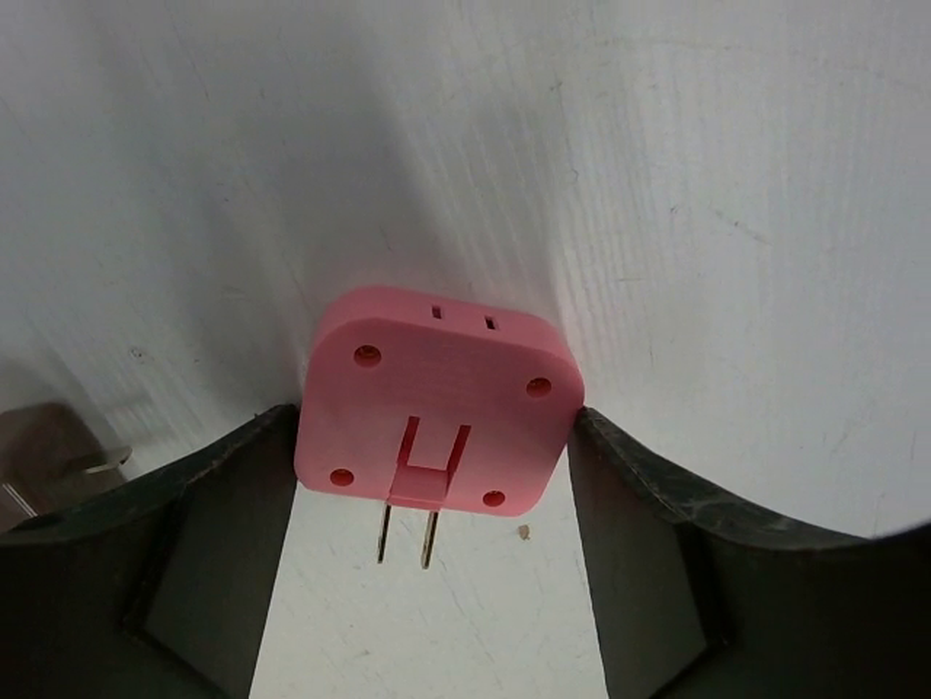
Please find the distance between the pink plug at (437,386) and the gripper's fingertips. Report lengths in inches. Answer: approximately 0.9 in
